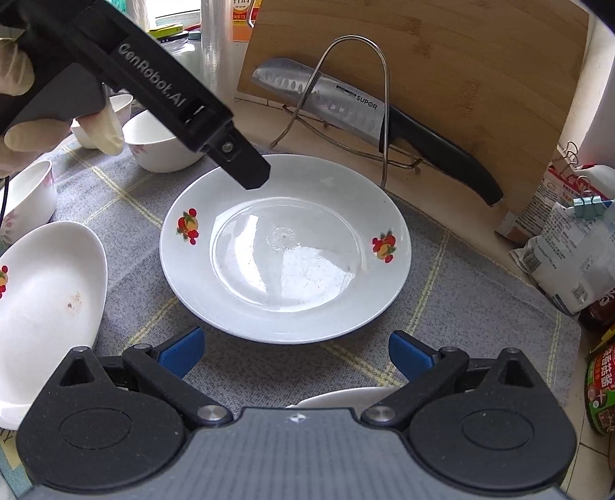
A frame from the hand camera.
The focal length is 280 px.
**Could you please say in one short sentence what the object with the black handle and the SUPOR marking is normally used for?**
It is normally used for cutting food.

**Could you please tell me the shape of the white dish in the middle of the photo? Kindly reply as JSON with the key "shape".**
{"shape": "round"}

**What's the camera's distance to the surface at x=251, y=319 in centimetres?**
approx. 17.1 cm

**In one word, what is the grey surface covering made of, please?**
Cloth

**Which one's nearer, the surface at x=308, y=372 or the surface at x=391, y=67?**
the surface at x=308, y=372

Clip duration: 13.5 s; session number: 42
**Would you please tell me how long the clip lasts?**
13.5 s

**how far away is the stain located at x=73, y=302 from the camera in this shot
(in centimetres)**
approx. 17.5 cm

